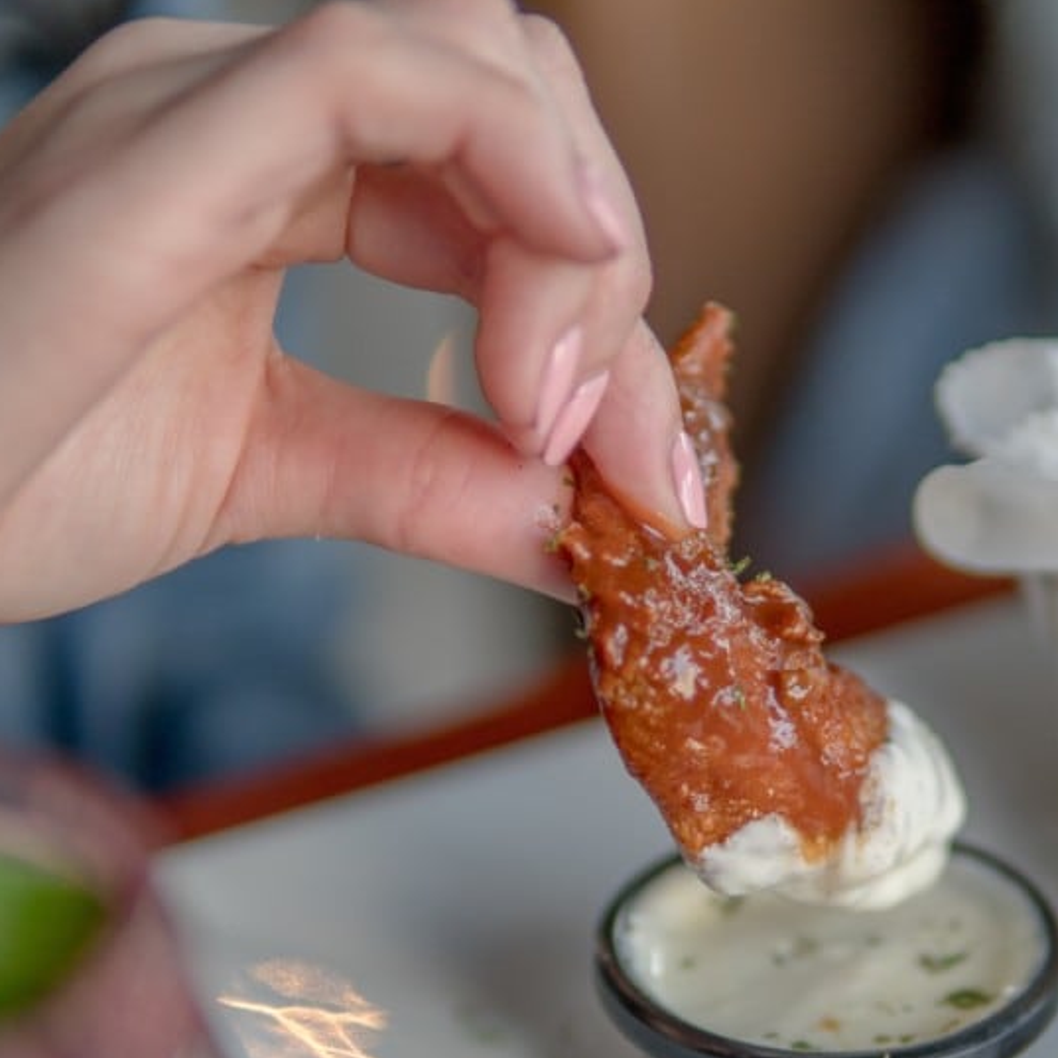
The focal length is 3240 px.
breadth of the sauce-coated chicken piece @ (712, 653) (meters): 0.033
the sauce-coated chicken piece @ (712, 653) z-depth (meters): 0.471
